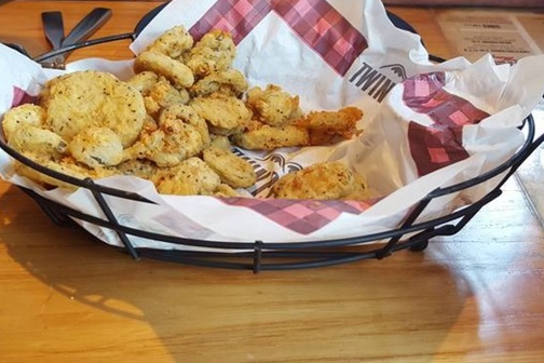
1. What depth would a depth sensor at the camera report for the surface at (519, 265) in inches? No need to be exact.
Approx. 20 inches.
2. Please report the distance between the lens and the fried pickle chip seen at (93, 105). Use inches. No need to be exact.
Approx. 21 inches.
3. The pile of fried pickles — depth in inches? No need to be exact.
Approx. 20 inches.
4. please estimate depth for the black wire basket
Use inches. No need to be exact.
Approx. 18 inches.
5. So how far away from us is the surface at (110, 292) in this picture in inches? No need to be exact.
Approx. 19 inches.
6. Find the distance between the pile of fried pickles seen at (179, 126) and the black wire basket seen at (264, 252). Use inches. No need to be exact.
Approx. 3 inches.
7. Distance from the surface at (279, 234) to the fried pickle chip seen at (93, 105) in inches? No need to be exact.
Approx. 5 inches.
